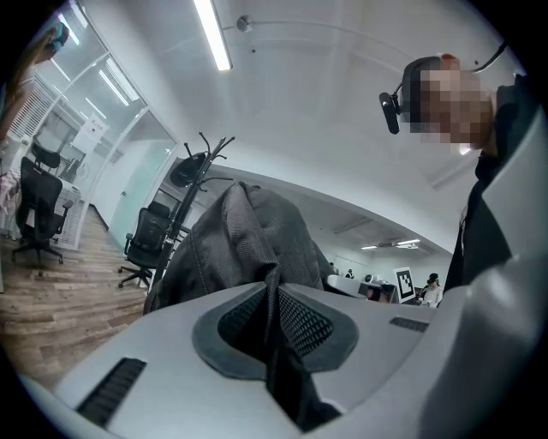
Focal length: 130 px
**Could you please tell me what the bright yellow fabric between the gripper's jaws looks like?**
The fabric between the jaws is actually dark grey or black, not bright yellow, and it looks bunched up and folded.

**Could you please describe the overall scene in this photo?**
This is a wide-angle view of an office-like room with a wooden-look floor, white walls and ceiling lights, with office seating and a glass partition on the left. In the foreground, a grey gripper holds a piece of dark fabric. A person with a blurred face and a device on their head is at the upper right, and more of the room can be seen in the background.

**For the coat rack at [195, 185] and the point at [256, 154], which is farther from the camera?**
point at [256, 154]

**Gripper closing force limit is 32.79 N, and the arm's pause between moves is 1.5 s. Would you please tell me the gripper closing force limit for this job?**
The gripper closing force limit is 32.79 N.

